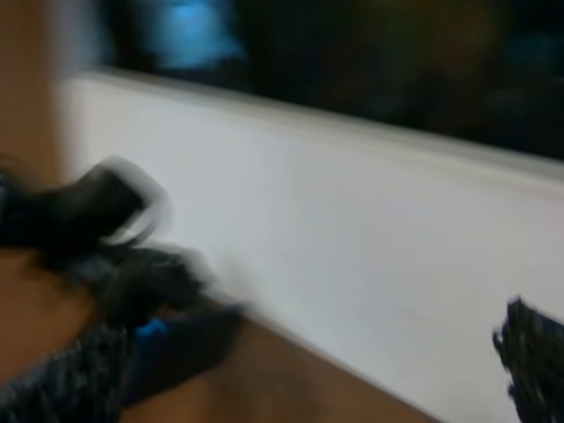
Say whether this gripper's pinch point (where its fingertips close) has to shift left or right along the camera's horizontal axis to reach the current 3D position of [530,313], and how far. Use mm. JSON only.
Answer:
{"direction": "right", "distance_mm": 49}

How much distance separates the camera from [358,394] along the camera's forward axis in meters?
0.559

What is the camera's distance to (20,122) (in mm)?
991

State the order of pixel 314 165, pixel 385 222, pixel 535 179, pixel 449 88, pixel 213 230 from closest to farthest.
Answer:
pixel 535 179, pixel 449 88, pixel 385 222, pixel 314 165, pixel 213 230

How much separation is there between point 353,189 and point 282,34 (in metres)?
0.264

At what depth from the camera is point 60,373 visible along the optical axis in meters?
0.077

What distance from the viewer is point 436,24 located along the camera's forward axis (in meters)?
0.439

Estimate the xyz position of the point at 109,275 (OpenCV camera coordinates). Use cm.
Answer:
(-16.1, 6.0, 36.3)

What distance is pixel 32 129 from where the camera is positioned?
3.313 feet

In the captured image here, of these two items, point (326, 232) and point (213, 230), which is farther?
point (213, 230)

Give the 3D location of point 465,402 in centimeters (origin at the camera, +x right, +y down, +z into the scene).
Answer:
(24.7, 25.6, 49.8)

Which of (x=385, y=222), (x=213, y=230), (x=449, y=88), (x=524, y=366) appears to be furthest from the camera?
(x=213, y=230)

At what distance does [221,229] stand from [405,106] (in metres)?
0.417

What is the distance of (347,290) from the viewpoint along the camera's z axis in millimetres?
581

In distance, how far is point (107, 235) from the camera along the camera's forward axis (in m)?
0.385

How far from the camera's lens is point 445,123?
45.3 cm

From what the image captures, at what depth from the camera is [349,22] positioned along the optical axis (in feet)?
1.666

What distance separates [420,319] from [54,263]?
439mm

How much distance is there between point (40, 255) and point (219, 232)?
1.328ft

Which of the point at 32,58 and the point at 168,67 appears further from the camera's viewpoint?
the point at 32,58

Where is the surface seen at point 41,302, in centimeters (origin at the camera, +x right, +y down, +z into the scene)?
(-43.0, 16.3, 69.8)

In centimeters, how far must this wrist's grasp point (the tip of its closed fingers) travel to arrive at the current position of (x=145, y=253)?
29.6

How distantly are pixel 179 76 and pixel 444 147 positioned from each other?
0.545 m

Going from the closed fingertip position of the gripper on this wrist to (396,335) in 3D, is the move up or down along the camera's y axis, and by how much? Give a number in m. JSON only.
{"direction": "down", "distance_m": 0.144}

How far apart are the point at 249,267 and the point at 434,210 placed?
36.6 centimetres

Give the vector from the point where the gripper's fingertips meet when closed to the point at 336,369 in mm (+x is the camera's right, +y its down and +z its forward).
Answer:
(83, 217, 507)
